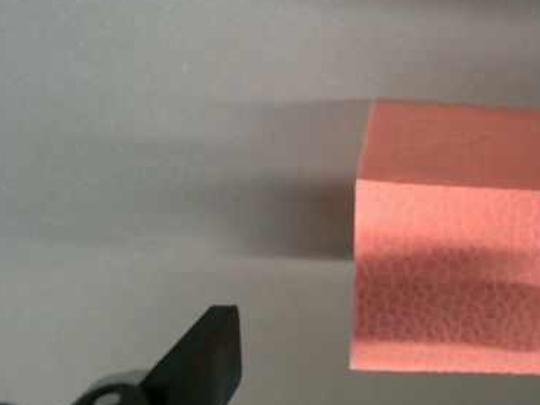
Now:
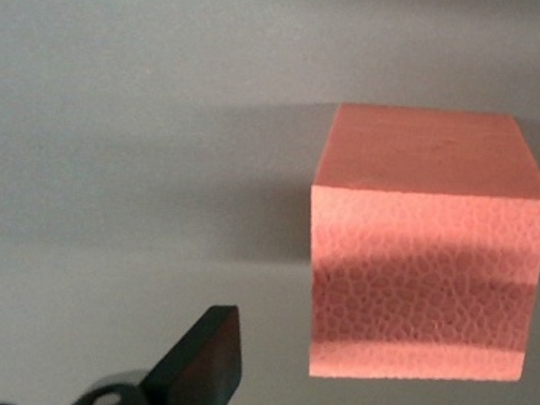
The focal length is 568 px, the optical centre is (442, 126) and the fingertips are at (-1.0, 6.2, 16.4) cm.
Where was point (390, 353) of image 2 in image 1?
[430, 346]
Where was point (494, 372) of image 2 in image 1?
[533, 365]
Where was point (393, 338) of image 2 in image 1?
[433, 332]
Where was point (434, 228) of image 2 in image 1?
[477, 222]
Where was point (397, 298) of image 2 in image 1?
[438, 292]
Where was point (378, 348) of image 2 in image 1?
[419, 342]
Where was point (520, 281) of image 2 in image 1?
out of view
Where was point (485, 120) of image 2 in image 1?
[520, 115]
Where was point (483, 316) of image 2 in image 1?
[524, 310]
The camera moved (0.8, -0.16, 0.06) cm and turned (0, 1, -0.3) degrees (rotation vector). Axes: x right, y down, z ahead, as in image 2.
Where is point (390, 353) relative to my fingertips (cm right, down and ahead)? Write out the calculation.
In image 1: (430, 346)
Lens distortion: small
Corrected for the turn = (430, 346) rotated by (0, -1, 0.3) degrees = (419, 346)
Disparity in x = 419 − 390 = 29 px
Pixels from centre = 419 − 442 = -23 px
Depth = (focal length × move right − pixels from centre × move ahead) ÷ disparity = (568 × 0.8 − (-23) × 0.06) ÷ 29 = (454.4 − (-1.38)) ÷ 29 = 455.78 ÷ 29 = 15.7 cm
Right of the camera = (x − centre x) × depth ÷ focal length = (390 − 442) × 15.7 ÷ 568 = -1.4 cm
Down from the camera = (y − centre y) × depth ÷ focal length = (353 − 126) × 15.7 ÷ 568 = 6.3 cm
From the fingertips = (right, down, depth) − fingertips = (-1.4, 6.3, 15.7) − (-1.0, 6.2, 16.4) = (-0.4, 0.1, -0.7) cm
Between the fingers? yes
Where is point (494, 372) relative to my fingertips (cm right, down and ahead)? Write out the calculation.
In image 1: (533, 365)
Lens distortion: small
Corrected for the turn = (533, 365) rotated by (0, -1, 0.3) degrees = (522, 365)
Disparity in x = 522 − 494 = 28 px
Pixels from centre = 522 − 442 = 80 px
Depth = (focal length × move right − pixels from centre × move ahead) ÷ disparity = (568 × 0.8 − 80 × 0.06) ÷ 28 = (454.4 − 4.8) ÷ 28 = 449.6 ÷ 28 = 16.1 cm
Right of the camera = (x − centre x) × depth ÷ focal length = (494 − 442) × 16.1 ÷ 568 = 1.5 cm
Down from the camera = (y − centre y) × depth ÷ focal length = (372 − 126) × 16.1 ÷ 568 = 7.0 cm
From the fingertips = (right, down, depth) − fingertips = (1.5, 7.0, 16.1) − (-1.0, 6.2, 16.4) = (2.5, 0.8, -0.3) cm
Between the fingers? maybe
